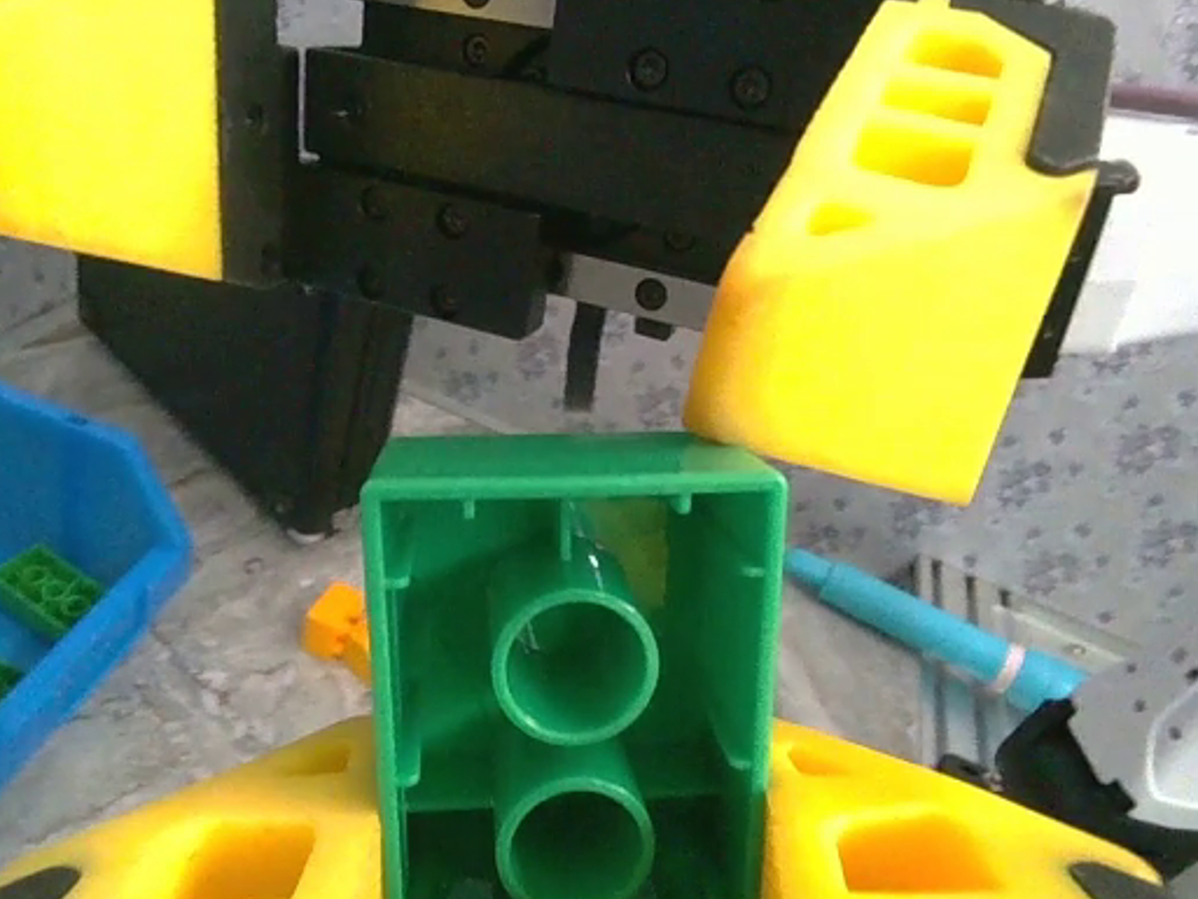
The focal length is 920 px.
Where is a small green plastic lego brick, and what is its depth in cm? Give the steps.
Location: (43, 591)
Opposite edges: (22, 619), (62, 561)
Apparent size = sqrt((62 - 22)^2 + (619 - 561)^2) = 70 px
Real size: about 3.8 cm
Depth = focal length * real size / apparent size = 920 * 3.8 / 70 = 49.9 cm
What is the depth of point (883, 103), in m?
0.10
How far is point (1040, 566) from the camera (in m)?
0.75
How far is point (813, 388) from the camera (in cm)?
7.7
